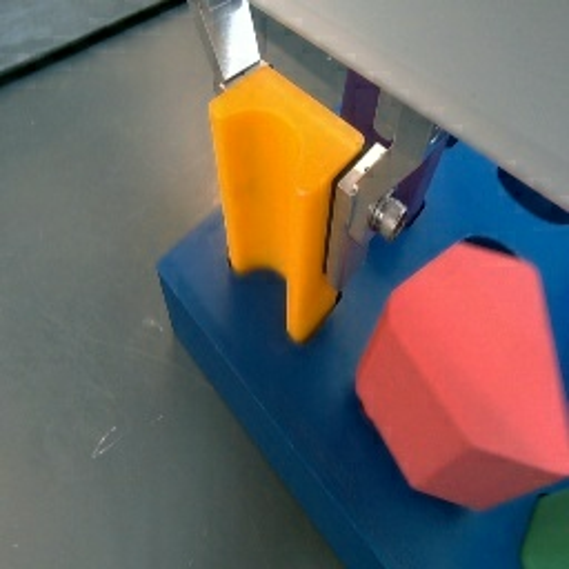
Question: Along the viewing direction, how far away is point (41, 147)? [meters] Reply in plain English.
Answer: Measured from the camera, point (41, 147) is 0.267 m away.

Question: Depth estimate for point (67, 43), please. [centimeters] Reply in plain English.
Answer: Looking through the camera, point (67, 43) is about 31.5 cm away.

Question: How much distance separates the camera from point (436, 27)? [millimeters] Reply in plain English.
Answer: The camera is separated from point (436, 27) by 63 mm.

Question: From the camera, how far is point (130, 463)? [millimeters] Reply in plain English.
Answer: From the viewpoint of this photo, point (130, 463) is 174 mm away.

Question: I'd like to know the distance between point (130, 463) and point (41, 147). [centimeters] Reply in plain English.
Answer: Taking depth into account, point (130, 463) and point (41, 147) are 20.5 cm apart.

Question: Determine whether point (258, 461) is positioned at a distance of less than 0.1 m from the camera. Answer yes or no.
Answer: no

